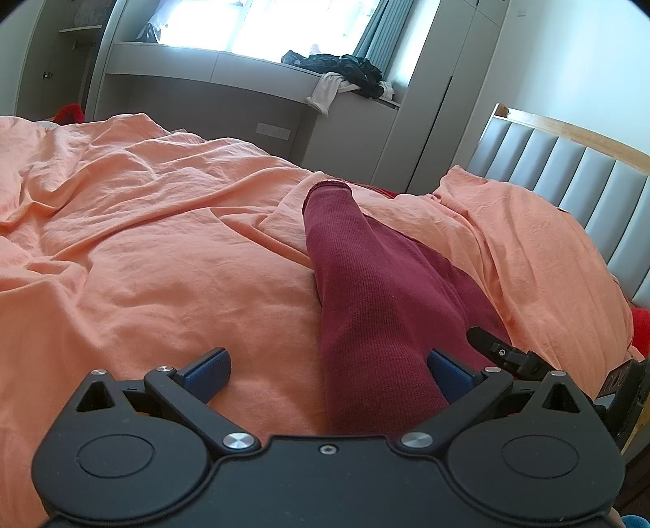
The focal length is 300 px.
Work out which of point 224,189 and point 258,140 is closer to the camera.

Point 224,189 and point 258,140 differ in depth, and the closer of them is point 224,189.

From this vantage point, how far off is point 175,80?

Point 175,80 is at a depth of 146.9 centimetres.

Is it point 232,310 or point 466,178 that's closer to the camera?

Depth-wise, of point 232,310 and point 466,178, the nearer is point 232,310.

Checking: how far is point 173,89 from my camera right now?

The picture puts point 173,89 at a depth of 150.3 centimetres.

